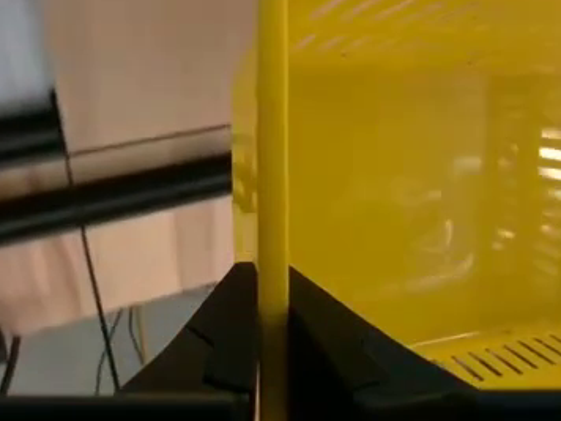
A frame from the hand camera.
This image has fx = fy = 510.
How far away from the viewer does the spot at (427, 183) sit (millimetres)? Return JSON. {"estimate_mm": 205}
Is it more than 500 mm from the camera to the spot at (122, 13)? Return JSON. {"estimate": false}
how far away is the spot at (207, 212) from the spot at (19, 271)
Give it in millimetres. Return JSON. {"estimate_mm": 120}
Could you work out the distance between the spot at (427, 183) and the spot at (263, 350) (millimetres)? Return JSON. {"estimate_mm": 139}
Tell me how far into the scene the spot at (207, 212) sits, measured from the camera. Give it in millimetres. Return JSON. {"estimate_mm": 328}
distance camera the spot at (19, 271)
Give it in millimetres. Return JSON. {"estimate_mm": 294}
